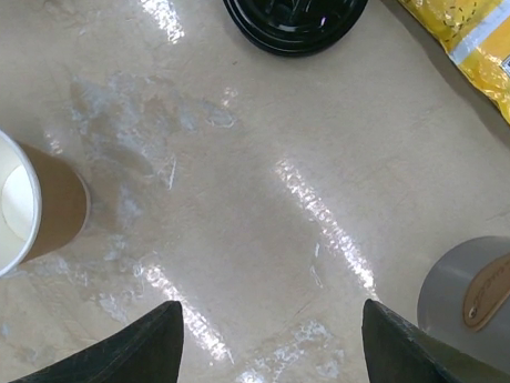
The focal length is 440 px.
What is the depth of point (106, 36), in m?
0.295
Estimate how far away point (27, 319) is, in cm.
31.8
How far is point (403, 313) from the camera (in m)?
0.315
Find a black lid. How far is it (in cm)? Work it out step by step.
Pixel: (293, 20)
Opposite edges: (234, 20), (356, 20)
Size in pixels = 356 - 234 = 122 px
True size ~ 7.4 cm
Depth = focal length * true size / size in pixels = 440 * 7.4 / 122 = 26.7 cm
